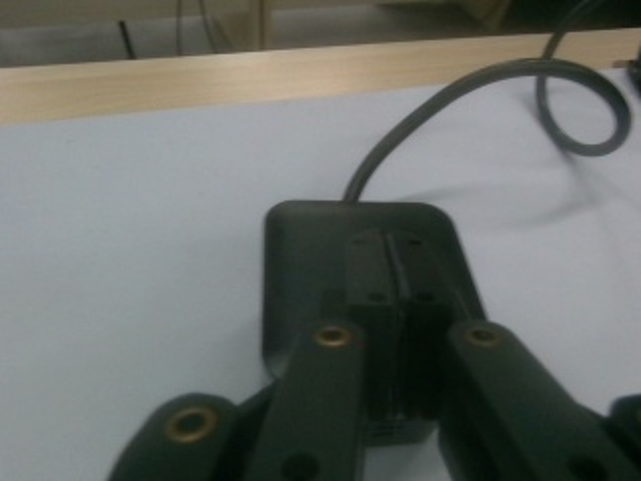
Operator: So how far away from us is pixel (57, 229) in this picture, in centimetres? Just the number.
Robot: 19.1
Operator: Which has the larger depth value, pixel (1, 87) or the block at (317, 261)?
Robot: pixel (1, 87)
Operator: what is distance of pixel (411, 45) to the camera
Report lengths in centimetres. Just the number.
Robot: 37.0
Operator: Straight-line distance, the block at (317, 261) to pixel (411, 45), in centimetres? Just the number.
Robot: 33.3
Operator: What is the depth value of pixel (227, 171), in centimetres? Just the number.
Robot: 22.2
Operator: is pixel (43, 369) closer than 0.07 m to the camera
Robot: no
